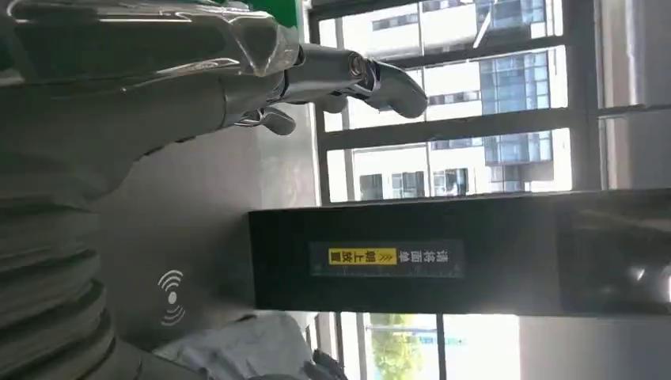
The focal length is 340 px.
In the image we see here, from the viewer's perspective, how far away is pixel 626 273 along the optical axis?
0.422 meters

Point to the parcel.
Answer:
(238, 348)

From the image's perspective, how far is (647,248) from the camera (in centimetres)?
41.7
